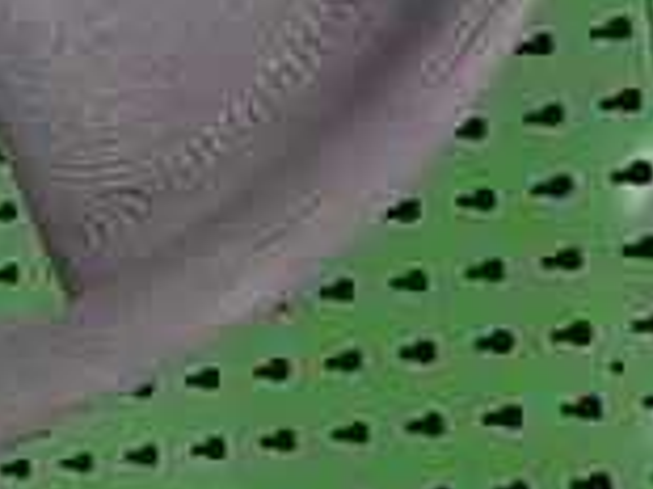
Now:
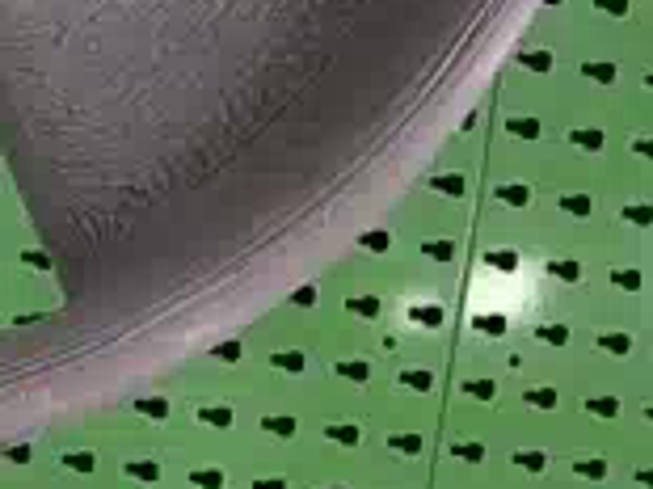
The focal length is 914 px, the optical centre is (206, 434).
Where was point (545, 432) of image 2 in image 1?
out of view
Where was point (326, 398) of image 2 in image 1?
out of view
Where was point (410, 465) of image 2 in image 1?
out of view
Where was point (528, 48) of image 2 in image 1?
out of view
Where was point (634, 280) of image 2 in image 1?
out of view
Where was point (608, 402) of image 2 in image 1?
out of view
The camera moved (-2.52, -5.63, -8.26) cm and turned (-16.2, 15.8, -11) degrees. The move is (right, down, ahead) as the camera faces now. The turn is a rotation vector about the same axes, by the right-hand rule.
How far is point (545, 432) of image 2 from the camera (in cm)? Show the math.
Same point in image 1: out of view, so can't triangulate
Depth by eye ≈ 67.8 cm
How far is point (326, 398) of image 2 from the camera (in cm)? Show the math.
Same point in image 1: out of view, so can't triangulate
Depth by eye ≈ 68.7 cm
